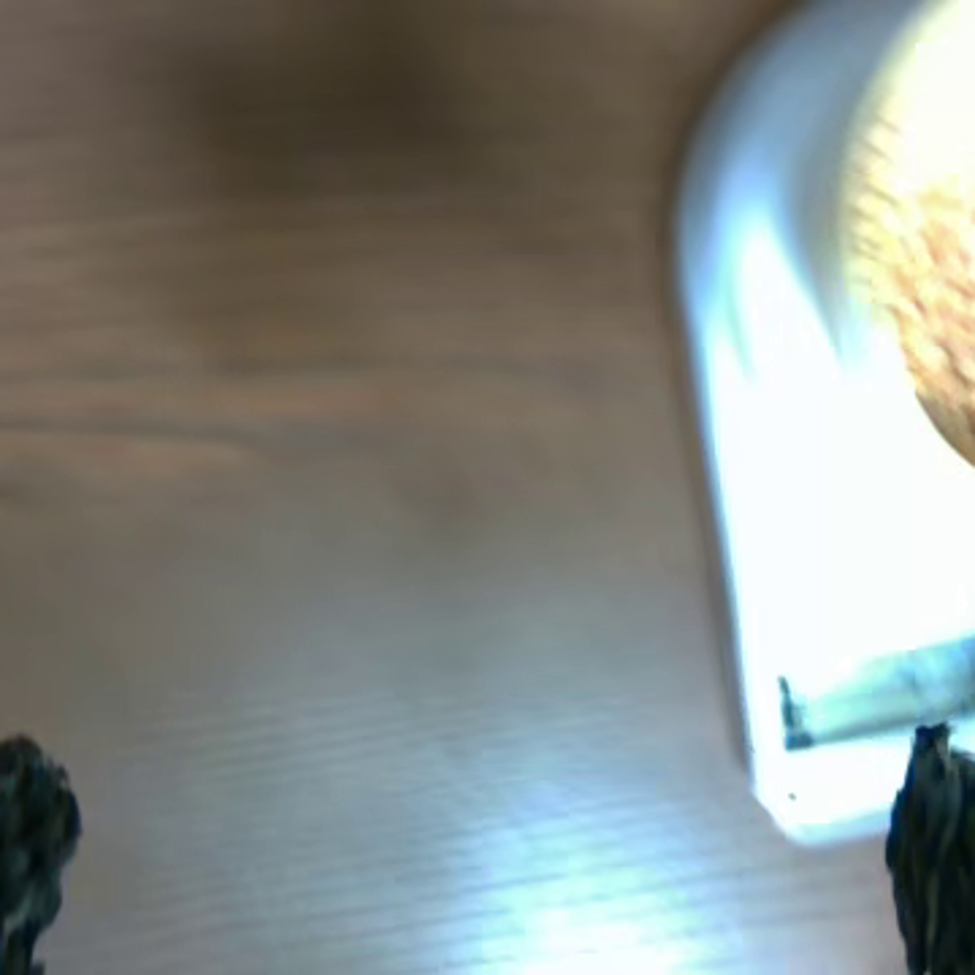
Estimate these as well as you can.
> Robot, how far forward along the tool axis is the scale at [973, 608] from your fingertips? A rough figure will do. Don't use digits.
One hundred thirty-two millimetres.
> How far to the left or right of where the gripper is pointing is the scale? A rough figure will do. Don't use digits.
Right by one hundred thirty-four millimetres.
